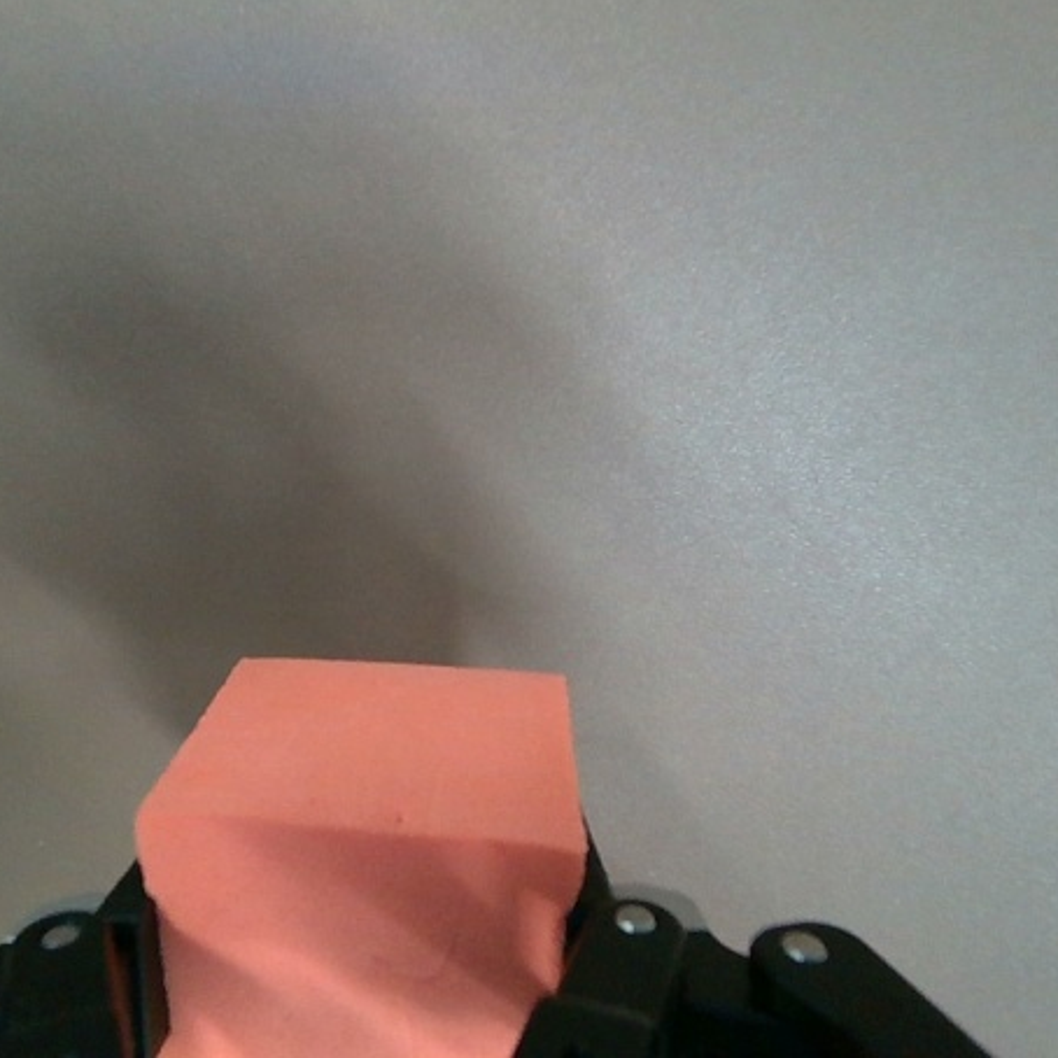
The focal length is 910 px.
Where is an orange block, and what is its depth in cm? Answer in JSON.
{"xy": [362, 837], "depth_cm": 11.9}
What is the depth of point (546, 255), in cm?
20.0
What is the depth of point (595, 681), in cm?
21.8
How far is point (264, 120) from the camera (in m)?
0.200
